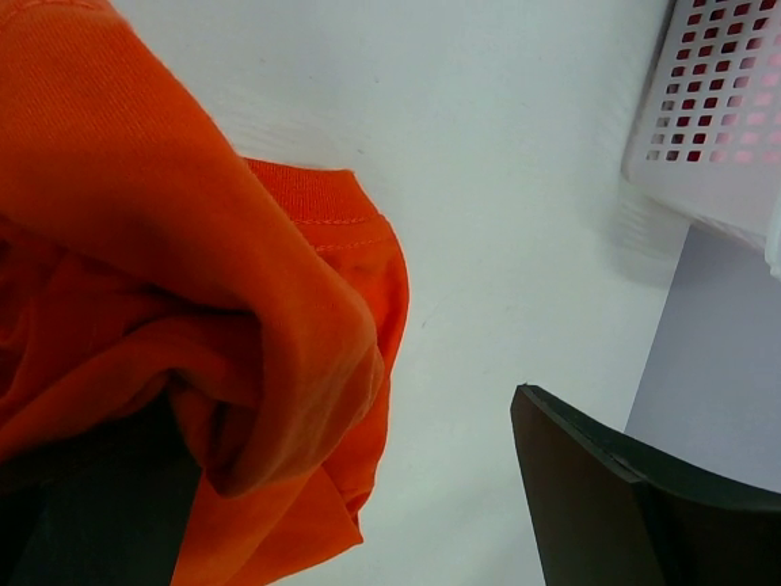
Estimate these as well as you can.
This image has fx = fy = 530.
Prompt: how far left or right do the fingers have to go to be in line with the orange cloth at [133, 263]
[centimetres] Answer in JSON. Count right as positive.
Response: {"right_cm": -3.8}

